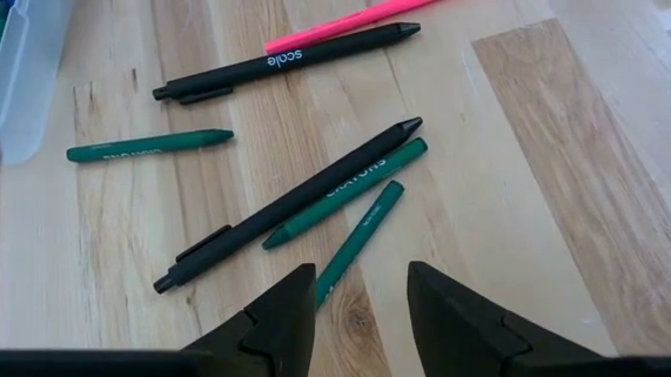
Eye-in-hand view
If the image is covered over from the bottom upward, is the green crayon @ (324, 207) hidden before the black pen @ (205, 86)?
(A) no (B) yes
Answer: B
If the green pen @ (210, 136) were shoved to the left across the picture, would it head toward the edge or the middle?
(A) the middle (B) the edge
Answer: B
Would swinging the camera left bring the black pen @ (205, 86) closer to the middle of the image?
(A) yes (B) no
Answer: A
The arm sets a ruler down so it separates the green pen @ (210, 136) from the green crayon @ (324, 207). Which side of the ruler is the green crayon @ (324, 207) on in the image, left or right?
(A) right (B) left
Answer: A
With pixel x growing to the right, is the x of the black pen @ (205, 86) minus the x of the green crayon @ (324, 207) positive or negative?
(A) positive (B) negative
Answer: B
